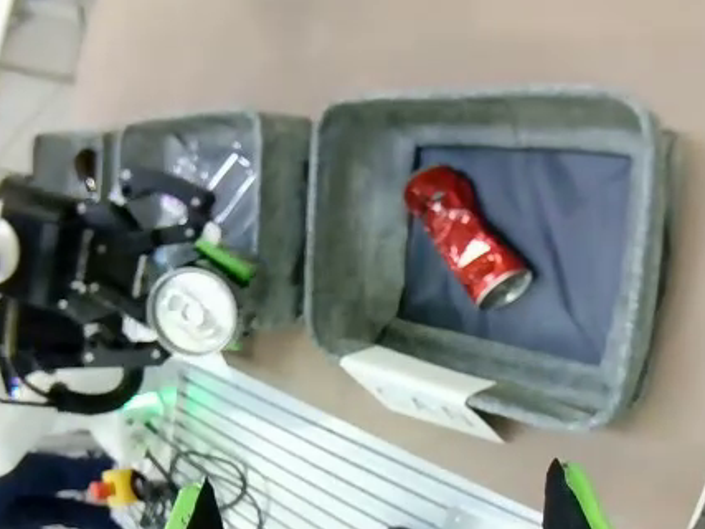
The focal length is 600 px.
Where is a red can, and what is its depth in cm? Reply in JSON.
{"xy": [491, 271], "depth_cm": 45.8}
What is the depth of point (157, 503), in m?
1.115
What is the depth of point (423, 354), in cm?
55.0
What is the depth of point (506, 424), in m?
0.508
